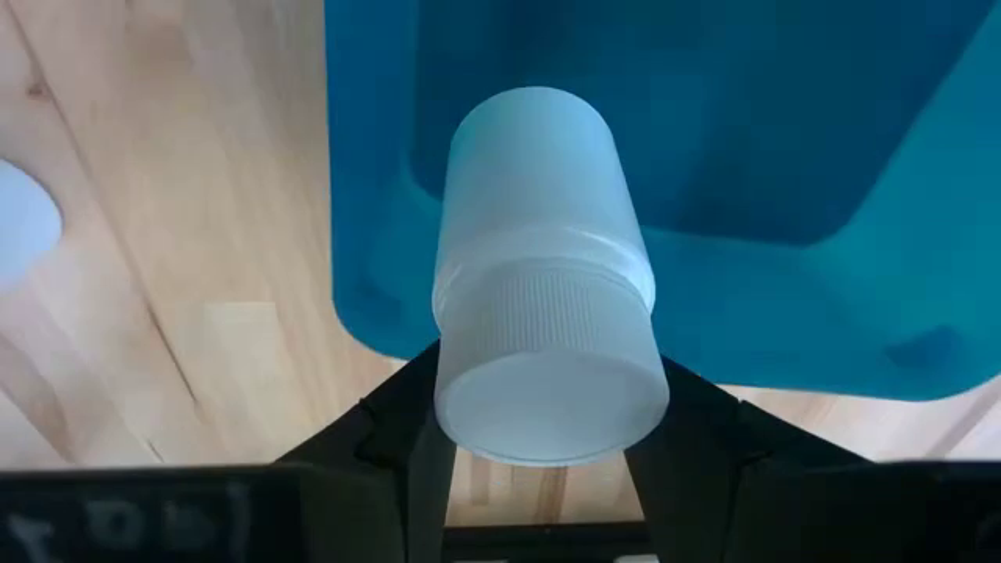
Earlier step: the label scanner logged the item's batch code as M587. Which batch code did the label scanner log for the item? The label scanner logged batch code M587.
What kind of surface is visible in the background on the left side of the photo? A light wooden surface
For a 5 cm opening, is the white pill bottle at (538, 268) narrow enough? yes
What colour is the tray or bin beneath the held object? Blue, slightly teal
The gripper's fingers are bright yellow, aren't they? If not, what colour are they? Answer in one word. Black
